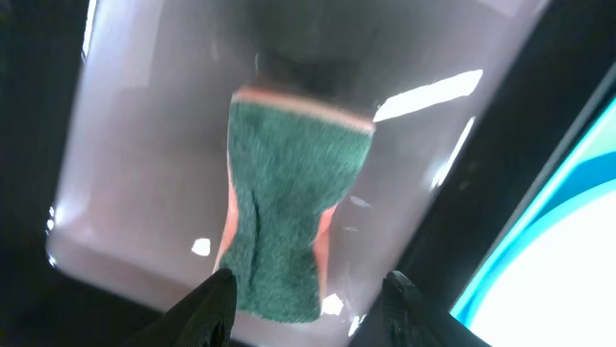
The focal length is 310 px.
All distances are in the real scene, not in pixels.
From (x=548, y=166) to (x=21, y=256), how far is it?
22.7 cm

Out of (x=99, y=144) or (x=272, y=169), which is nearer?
(x=272, y=169)

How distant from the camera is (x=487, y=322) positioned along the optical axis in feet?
0.514

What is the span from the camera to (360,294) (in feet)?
0.529

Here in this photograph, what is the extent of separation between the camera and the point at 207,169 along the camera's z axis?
148 mm

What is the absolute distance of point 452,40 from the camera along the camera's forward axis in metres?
0.126

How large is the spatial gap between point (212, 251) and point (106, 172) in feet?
0.211

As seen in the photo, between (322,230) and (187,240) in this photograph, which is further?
(187,240)

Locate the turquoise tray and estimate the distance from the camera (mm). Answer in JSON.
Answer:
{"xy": [557, 198], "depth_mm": 129}

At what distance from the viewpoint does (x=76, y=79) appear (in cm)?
13.9

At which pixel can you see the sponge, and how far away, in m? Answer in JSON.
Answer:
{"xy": [289, 213], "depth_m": 0.120}

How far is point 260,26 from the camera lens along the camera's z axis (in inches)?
5.09

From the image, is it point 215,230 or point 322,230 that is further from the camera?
point 215,230

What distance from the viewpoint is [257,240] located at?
12.4 centimetres

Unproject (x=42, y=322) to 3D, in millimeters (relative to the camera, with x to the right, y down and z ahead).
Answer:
(-126, 70, 146)

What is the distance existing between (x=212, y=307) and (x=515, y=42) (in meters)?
0.145

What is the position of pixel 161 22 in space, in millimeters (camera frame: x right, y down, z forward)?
(-63, -64, 131)

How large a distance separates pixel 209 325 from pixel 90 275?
136 mm

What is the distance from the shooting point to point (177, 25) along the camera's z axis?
131 mm
